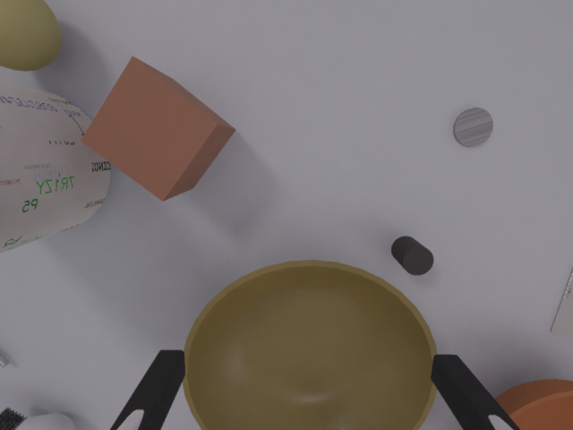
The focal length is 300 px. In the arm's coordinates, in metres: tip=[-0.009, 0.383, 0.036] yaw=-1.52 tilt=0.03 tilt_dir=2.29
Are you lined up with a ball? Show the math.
Ball: pixel (28, 35)
Where the gripper would land: (302, 284)
Error right in the image ≈ -0.120 m
Error up in the image ≈ 0.120 m
Image right, in the arm's axes = (cos(yaw), sin(yaw)) = (cos(-1.52), sin(-1.52)) = (0.051, -0.999)
Image up, in the arm's axes = (-sin(yaw), cos(yaw)) = (0.999, 0.051)
Move = error right · image right + error up · image up = -0.120 · (0.051, -0.999) + 0.120 · (0.999, 0.051) = (0.114, 0.126) m
New position = tip + move = (-0.009, 0.383) + (0.114, 0.126) = (0.105, 0.509) m
Length of the move = √(0.114² + 0.126²) = 0.170 m
Lined up (within 0.02 m)? 0.170 ≥ 0.02, so no
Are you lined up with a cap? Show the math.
Cap: pixel (412, 255)
Where the gripper would land: (302, 284)
Error right in the image ≈ 0.054 m
Error up in the image ≈ 0.023 m
Image right, in the arm's axes = (cos(yaw), sin(yaw)) = (cos(-1.52), sin(-1.52)) = (0.051, -0.999)
Image up, in the arm's axes = (-sin(yaw), cos(yaw)) = (0.999, 0.051)
Move = error right · image right + error up · image up = 0.054 · (0.051, -0.999) + 0.023 · (0.999, 0.051) = (0.026, -0.053) m
New position = tip + move = (-0.009, 0.383) + (0.026, -0.053) = (0.017, 0.330) m
Length of the move = √(0.026² + (-0.053)²) = 0.059 m
Lined up (within 0.02 m)? 0.059 ≥ 0.02, so no
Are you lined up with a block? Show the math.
Block: pixel (157, 132)
Where the gripper would land: (302, 284)
Error right in the image ≈ -0.063 m
Error up in the image ≈ 0.081 m
Image right, in the arm's axes = (cos(yaw), sin(yaw)) = (cos(-1.52), sin(-1.52)) = (0.051, -0.999)
Image up, in the arm's axes = (-sin(yaw), cos(yaw)) = (0.999, 0.051)
Move = error right · image right + error up · image up = -0.063 · (0.051, -0.999) + 0.081 · (0.999, 0.051) = (0.078, 0.067) m
New position = tip + move = (-0.009, 0.383) + (0.078, 0.067) = (0.069, 0.450) m
Length of the move = √(0.078² + 0.067²) = 0.103 m
Lined up (within 0.02 m)? 0.103 ≥ 0.02, so no
